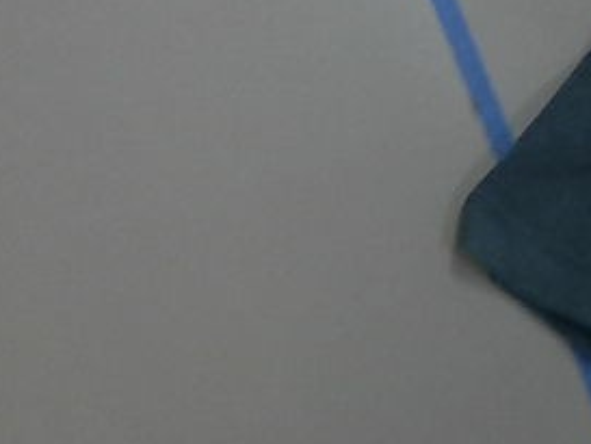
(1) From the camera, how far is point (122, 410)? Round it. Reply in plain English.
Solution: I'd estimate 0.32 m.
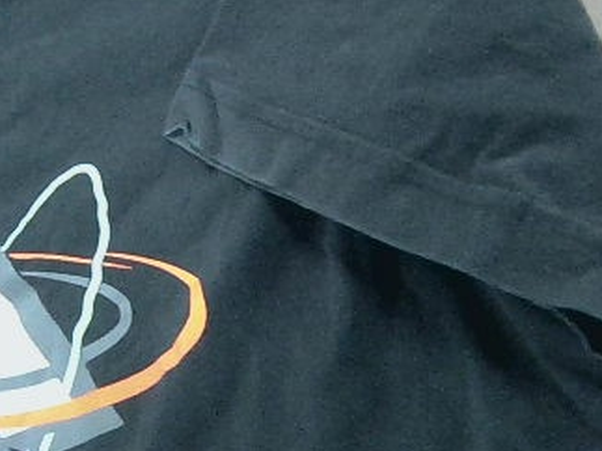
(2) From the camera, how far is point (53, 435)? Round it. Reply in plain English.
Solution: I'd estimate 0.32 m.
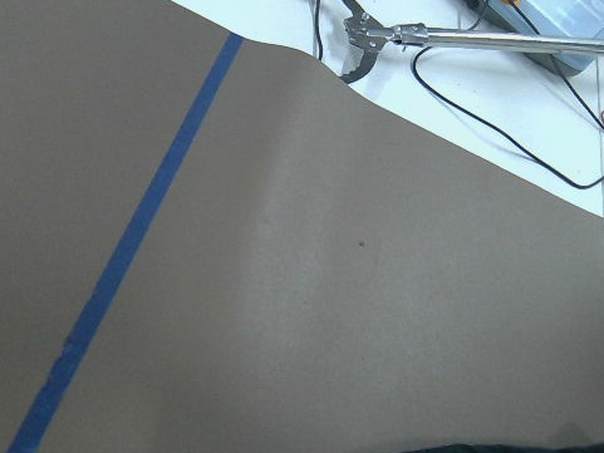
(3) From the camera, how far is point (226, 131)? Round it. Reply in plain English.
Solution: I'd estimate 0.36 m.
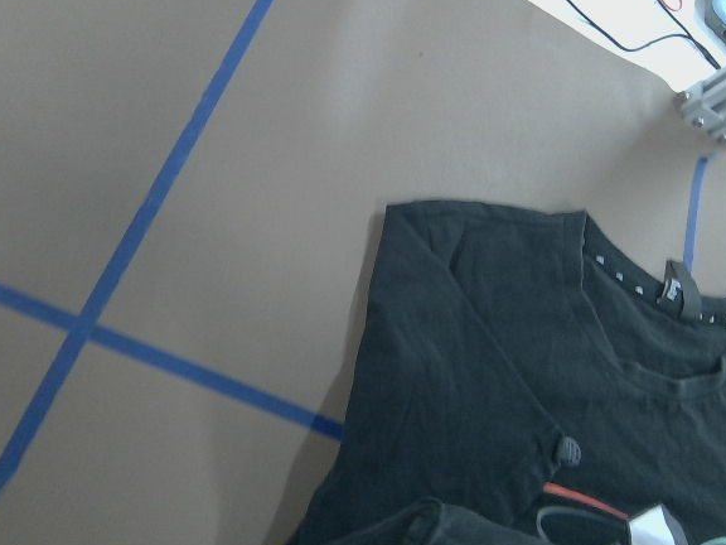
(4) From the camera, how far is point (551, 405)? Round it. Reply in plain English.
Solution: I'd estimate 0.40 m.
